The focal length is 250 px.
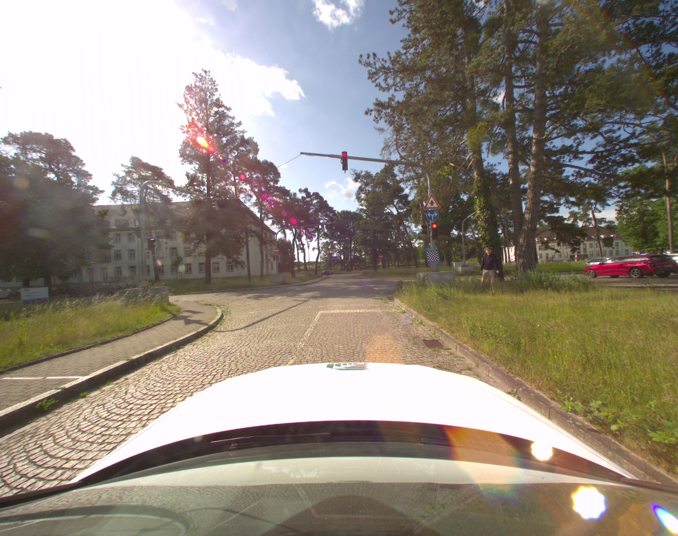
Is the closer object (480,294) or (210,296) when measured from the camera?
(480,294)

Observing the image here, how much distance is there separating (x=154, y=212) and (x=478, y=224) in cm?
5122

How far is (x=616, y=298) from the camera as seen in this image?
6.42 m

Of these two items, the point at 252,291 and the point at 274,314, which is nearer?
the point at 274,314

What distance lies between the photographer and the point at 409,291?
32.9ft

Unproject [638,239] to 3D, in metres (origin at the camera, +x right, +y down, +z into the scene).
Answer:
(87.02, -7.83, 75.00)

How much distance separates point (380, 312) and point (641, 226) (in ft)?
353

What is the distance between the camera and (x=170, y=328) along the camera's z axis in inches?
291

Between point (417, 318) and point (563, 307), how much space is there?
11.1 feet

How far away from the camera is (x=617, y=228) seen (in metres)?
66.8

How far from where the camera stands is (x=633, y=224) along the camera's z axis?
76482mm

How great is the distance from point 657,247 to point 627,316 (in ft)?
351

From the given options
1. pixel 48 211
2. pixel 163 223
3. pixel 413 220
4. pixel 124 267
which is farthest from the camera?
pixel 124 267

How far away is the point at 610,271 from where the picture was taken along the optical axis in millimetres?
16969

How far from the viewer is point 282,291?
63.3 ft

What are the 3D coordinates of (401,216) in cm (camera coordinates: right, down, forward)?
(946, -810, 4159)

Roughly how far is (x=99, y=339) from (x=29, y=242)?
27176 mm

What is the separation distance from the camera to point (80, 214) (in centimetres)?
2440

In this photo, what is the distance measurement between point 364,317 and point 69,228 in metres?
31.2

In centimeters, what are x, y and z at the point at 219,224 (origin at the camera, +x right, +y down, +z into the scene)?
(-1333, -448, 2723)

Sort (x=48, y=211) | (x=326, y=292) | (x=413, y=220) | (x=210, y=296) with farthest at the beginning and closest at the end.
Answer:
(x=413, y=220) → (x=48, y=211) → (x=210, y=296) → (x=326, y=292)

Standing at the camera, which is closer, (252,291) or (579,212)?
(252,291)

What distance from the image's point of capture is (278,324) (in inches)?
290
